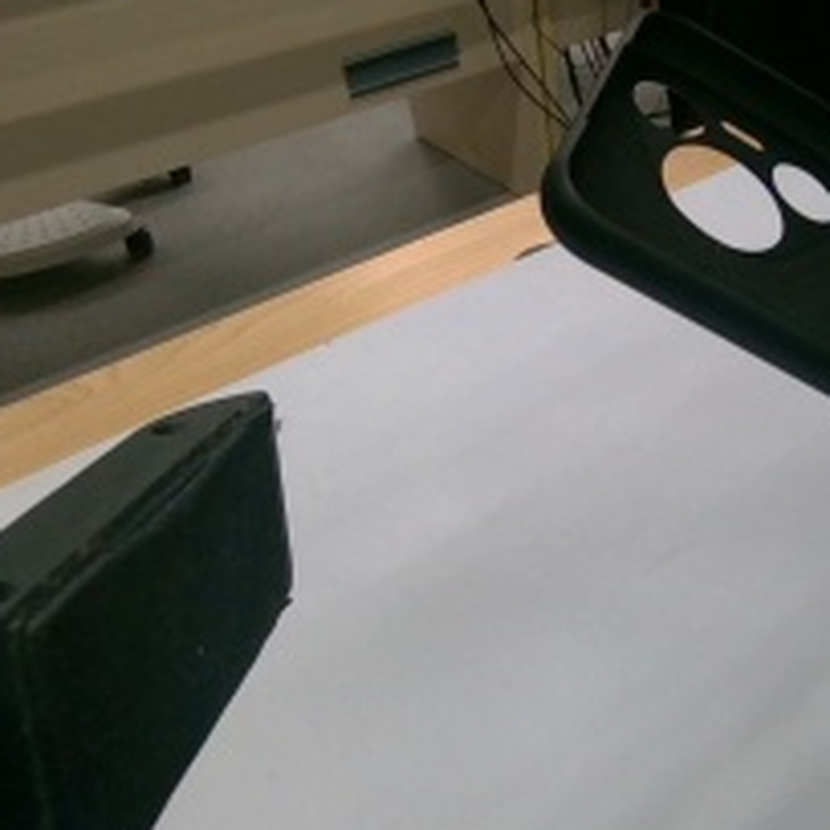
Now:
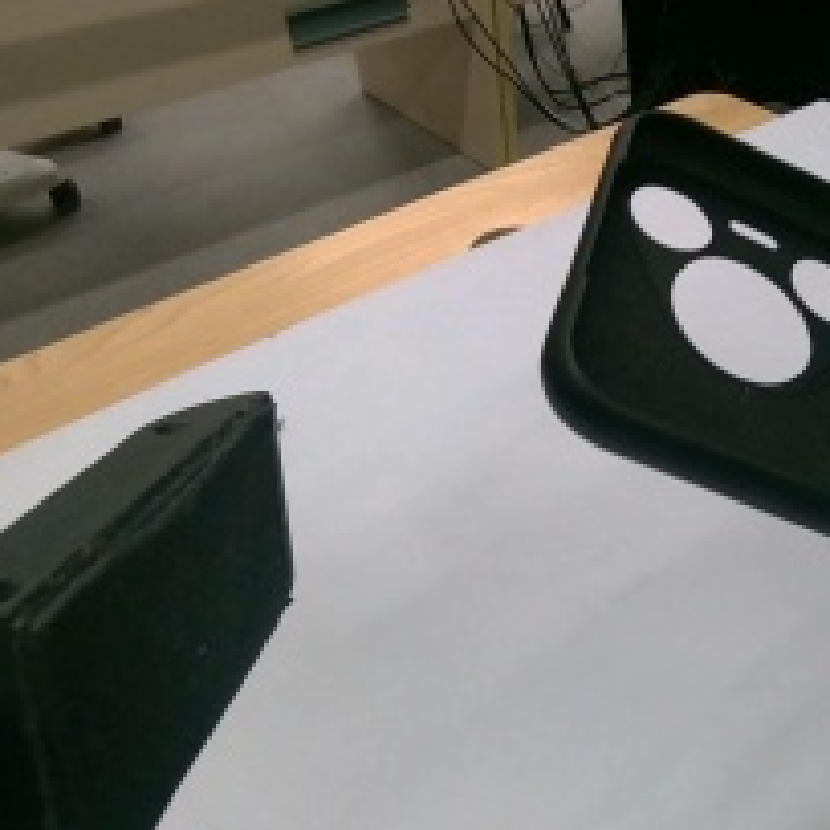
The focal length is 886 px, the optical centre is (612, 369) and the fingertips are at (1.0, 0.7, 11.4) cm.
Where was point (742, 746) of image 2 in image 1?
[751, 701]
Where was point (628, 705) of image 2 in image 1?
[647, 668]
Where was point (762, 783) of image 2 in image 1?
[769, 734]
